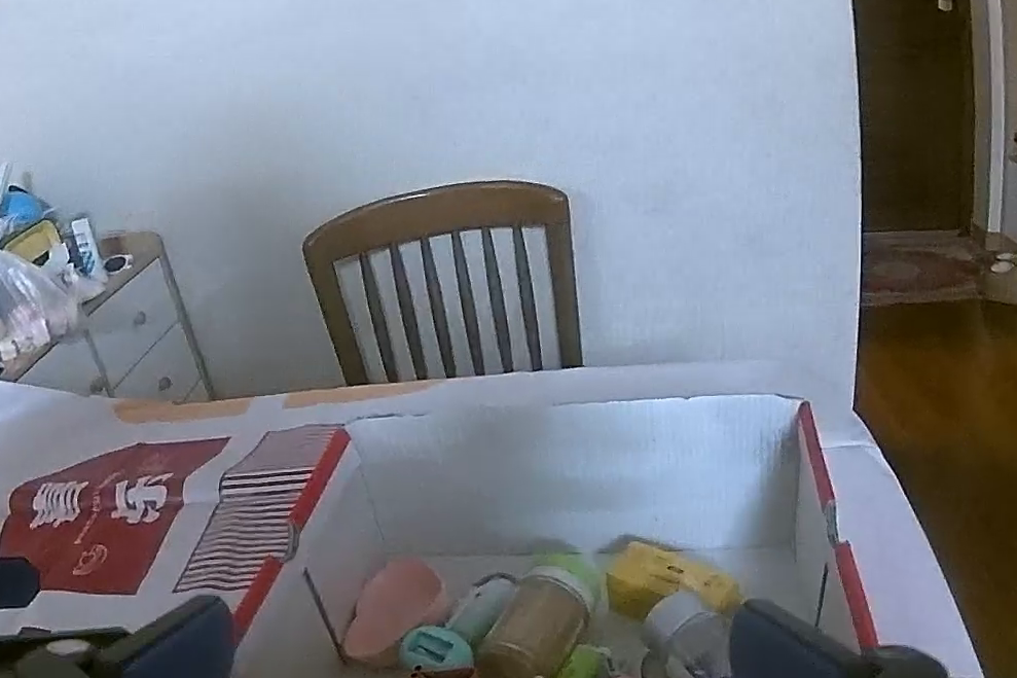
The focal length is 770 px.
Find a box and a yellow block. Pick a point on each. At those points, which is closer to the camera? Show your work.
Box: at (264, 501), depth ≈ 59.2 cm
Yellow block: at (642, 575), depth ≈ 42.2 cm
Depths: 42.2 < 59.2
Closer to the camera: yellow block
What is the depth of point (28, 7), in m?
1.124
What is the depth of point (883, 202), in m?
2.648
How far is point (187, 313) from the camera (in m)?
1.449
